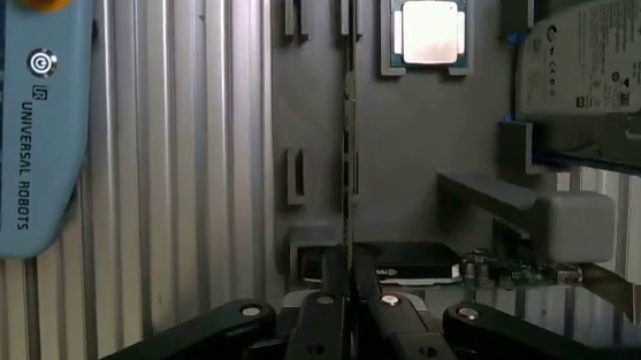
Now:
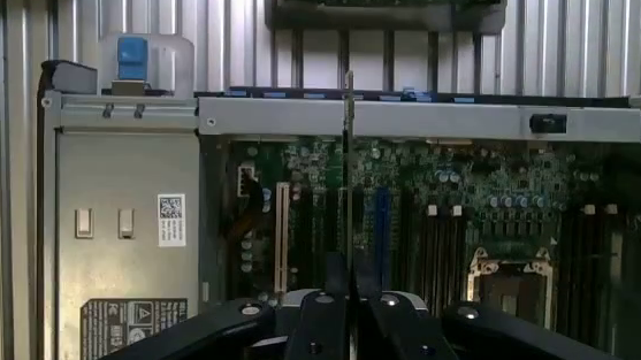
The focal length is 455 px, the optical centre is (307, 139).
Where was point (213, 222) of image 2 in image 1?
out of view
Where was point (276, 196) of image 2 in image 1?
out of view
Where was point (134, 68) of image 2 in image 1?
out of view
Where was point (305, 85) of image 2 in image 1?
hidden
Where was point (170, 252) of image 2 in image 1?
out of view
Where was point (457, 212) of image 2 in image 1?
out of view
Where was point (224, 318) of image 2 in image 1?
on the gripper
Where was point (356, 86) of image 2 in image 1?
hidden
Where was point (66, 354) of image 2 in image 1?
out of view
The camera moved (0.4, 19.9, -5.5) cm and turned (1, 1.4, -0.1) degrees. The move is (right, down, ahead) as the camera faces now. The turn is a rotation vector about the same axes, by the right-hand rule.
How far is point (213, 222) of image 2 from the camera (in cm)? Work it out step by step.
Same point in image 1: out of view, so can't triangulate
Depth ≈ 27.6 cm
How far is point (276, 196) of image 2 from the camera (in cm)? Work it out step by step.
Same point in image 1: out of view, so can't triangulate
Depth ≈ 35.5 cm
